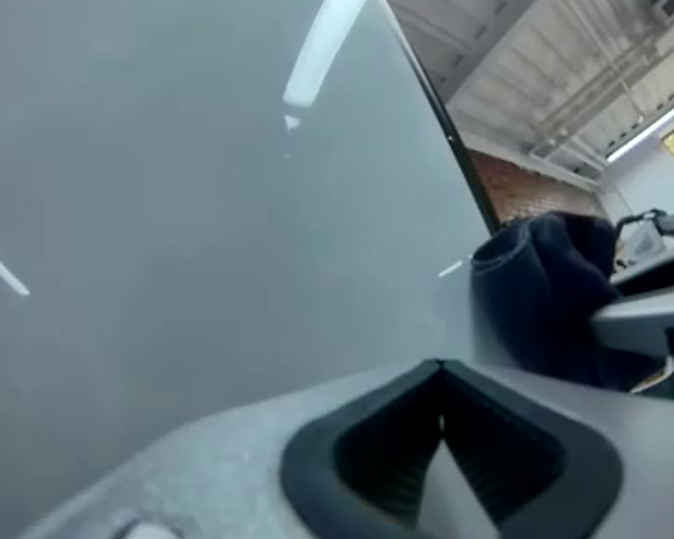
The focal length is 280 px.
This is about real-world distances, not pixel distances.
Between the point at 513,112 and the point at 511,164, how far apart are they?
1.630 ft

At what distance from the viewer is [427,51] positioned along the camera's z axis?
1.451m

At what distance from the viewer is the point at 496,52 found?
1265 mm

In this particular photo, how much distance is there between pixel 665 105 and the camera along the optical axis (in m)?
1.529

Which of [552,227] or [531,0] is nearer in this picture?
[552,227]

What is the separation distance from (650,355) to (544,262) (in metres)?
0.087

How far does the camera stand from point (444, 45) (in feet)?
4.593

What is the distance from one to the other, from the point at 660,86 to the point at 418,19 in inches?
122.85

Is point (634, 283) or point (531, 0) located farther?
point (531, 0)

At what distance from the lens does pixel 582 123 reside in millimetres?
1764

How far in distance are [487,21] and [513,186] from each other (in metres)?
1.290

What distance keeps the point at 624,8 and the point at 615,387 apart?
275.0cm

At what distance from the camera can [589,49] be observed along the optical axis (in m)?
1.194

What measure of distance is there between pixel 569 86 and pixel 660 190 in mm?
2292

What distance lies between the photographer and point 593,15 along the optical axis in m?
0.929

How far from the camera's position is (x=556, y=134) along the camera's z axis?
1963mm

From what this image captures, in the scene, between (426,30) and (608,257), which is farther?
(426,30)

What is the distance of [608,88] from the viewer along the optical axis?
4.572 ft

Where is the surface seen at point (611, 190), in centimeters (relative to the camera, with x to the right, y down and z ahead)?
(376.7, -103.1, 258.0)

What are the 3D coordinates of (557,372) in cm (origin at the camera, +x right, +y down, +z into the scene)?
(13.5, 7.3, 14.0)

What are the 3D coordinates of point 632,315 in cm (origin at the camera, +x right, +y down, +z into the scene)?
(15.2, 3.2, 9.7)
